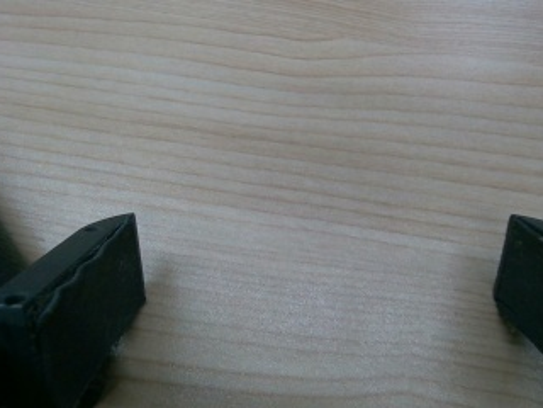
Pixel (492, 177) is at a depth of 11 centimetres.
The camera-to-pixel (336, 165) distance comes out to 11 centimetres.
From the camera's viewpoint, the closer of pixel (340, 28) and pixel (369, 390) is pixel (369, 390).
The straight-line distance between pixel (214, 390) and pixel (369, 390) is 4 centimetres.
